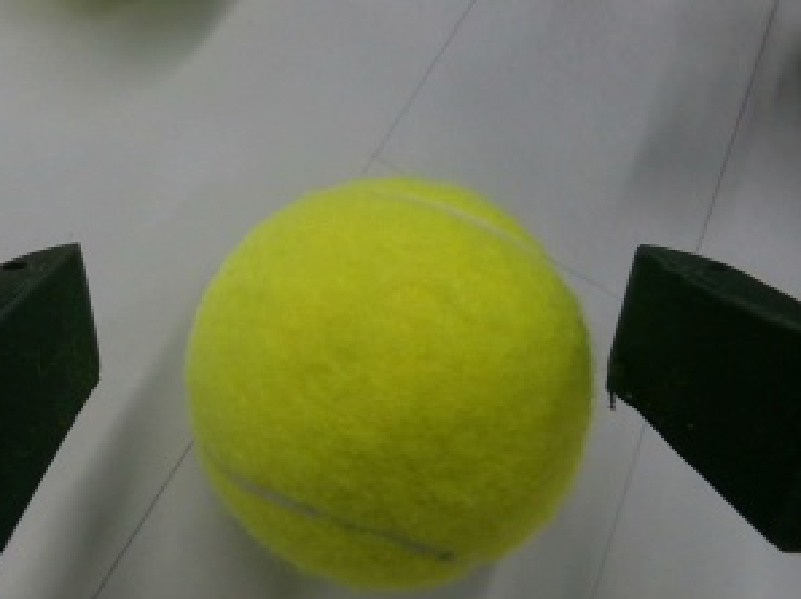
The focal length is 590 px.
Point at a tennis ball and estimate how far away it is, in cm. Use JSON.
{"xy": [391, 347], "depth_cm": 7.0}
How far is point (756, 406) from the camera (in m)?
0.069
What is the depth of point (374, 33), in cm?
17.5
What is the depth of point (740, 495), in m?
0.072
